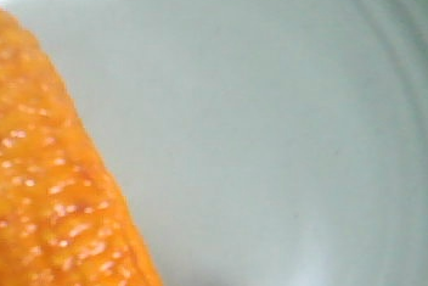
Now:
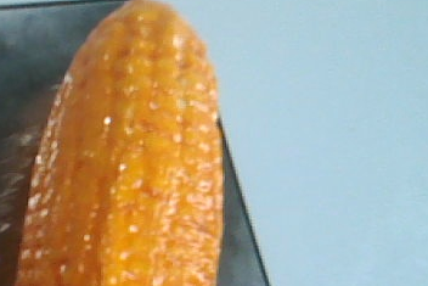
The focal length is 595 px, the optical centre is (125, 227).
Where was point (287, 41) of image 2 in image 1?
out of view
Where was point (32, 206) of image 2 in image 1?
moved
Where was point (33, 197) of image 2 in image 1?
moved
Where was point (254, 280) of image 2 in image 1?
out of view
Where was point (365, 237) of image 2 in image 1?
out of view
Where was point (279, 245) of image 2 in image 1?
out of view
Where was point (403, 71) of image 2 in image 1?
out of view
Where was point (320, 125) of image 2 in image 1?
out of view
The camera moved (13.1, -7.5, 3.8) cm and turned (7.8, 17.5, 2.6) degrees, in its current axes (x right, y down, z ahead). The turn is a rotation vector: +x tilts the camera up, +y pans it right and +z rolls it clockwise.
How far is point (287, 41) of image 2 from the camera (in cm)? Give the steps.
In image 1: out of view, so can't triangulate
Depth by eye ~ 24.9 cm
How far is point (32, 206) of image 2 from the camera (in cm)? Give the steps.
In image 1: it moved, so can't triangulate
Depth by eye ~ 12.5 cm
